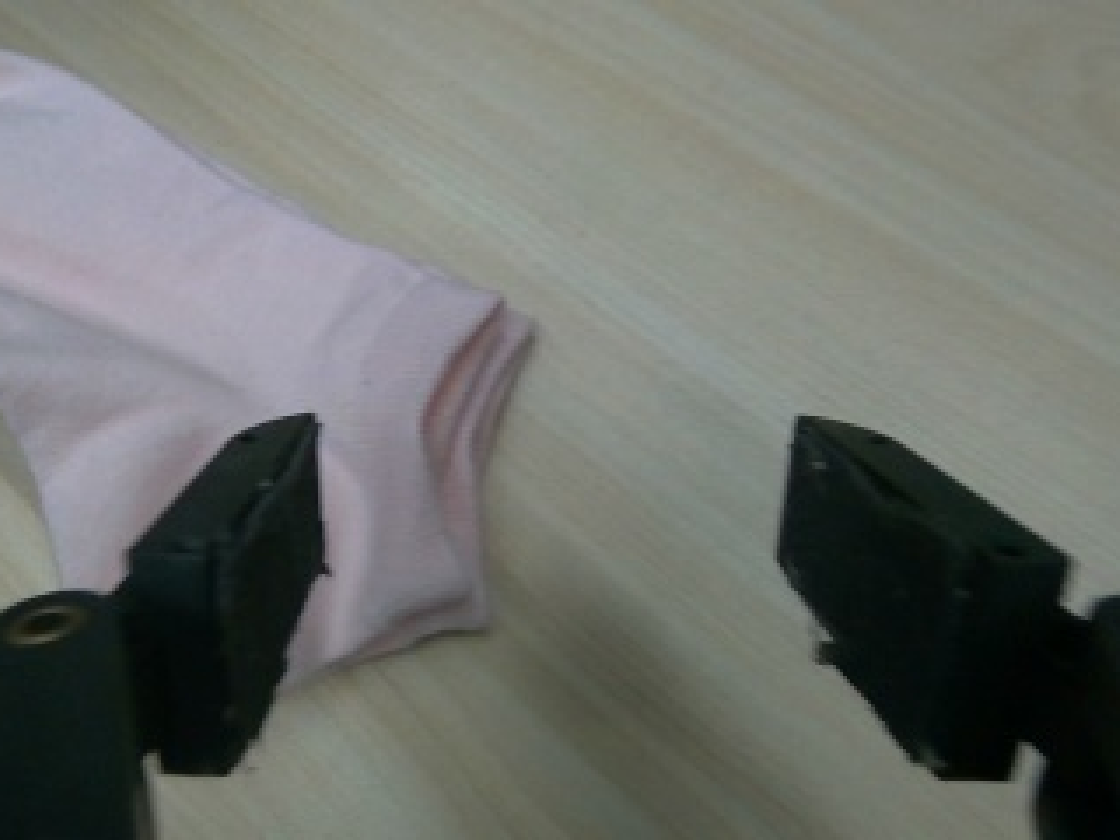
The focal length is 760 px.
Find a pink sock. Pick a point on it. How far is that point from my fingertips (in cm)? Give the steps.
Where the fingertips would meet: pixel (545, 463), depth ≈ 11.2 cm
Pink sock: pixel (155, 309), depth ≈ 16.7 cm
Forward = object depth − fingertip depth = 16.7 − 11.2 = 5.5 cm
Right of the fingertips ≈ -8.1 cm
Down from the fingertips ≈ -3.1 cm
Straight-line distance = √(forward² + right² + down²) = √(5.5² + (-8.1)² + (-3.1)²) = 10.3 cm
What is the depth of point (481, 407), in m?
0.152
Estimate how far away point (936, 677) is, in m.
0.068
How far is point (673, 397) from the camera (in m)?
0.156
